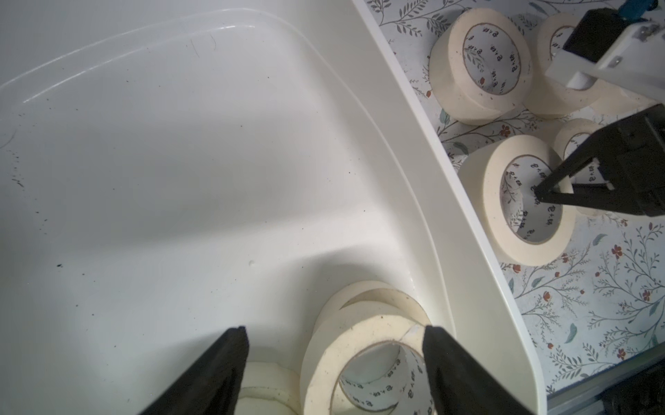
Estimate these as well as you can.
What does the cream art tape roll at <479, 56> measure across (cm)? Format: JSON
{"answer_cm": 12.3}
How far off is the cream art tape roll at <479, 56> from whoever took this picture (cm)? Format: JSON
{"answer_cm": 30.8}
